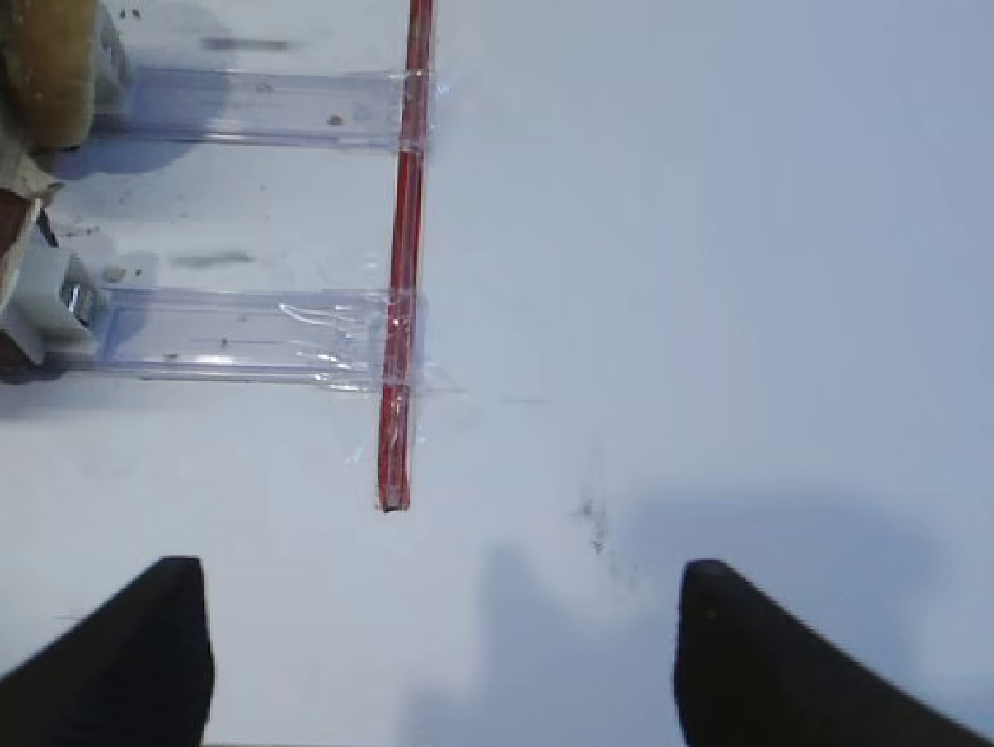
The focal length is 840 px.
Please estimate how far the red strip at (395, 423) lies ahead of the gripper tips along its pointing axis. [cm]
about 18.0cm
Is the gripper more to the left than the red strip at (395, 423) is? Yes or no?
no
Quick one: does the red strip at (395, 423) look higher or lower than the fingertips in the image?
higher
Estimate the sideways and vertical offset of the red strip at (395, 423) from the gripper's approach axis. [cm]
left by 1.6cm, down by 4.9cm
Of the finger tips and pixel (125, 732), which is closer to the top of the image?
the finger tips
